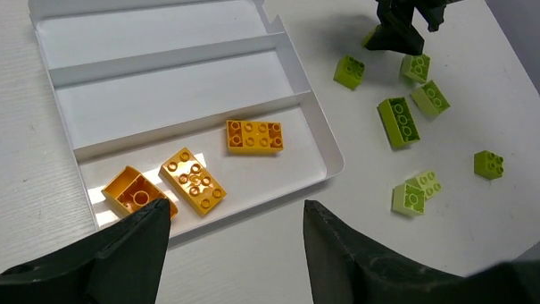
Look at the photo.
### Quick one: lateral offset from the jaws to the white tray at (152, 63)?
10.0cm left

### Find the distance between the small lime brick at (348, 74) and the camera.
45.7cm

### Quick one: lateral offset from the jaws to the small lime brick at (348, 74)?
13.5cm right

### How far away along the pointing direction is the white tray at (152, 63) from the gripper fingertips?
24.4cm

